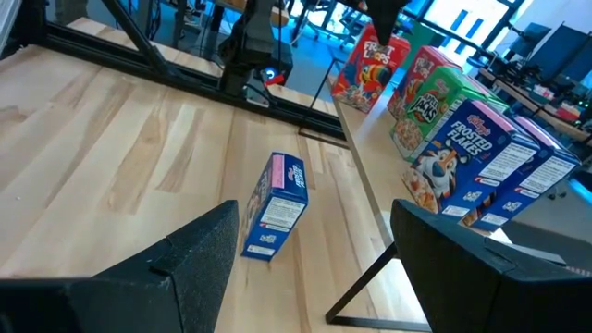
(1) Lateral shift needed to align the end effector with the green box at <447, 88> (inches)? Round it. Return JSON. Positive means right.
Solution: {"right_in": 7}
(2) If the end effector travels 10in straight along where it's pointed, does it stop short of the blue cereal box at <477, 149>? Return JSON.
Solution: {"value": false}
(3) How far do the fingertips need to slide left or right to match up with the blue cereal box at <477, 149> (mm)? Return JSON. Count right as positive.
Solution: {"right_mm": 171}
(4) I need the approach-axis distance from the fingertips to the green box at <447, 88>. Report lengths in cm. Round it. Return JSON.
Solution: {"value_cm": 30}
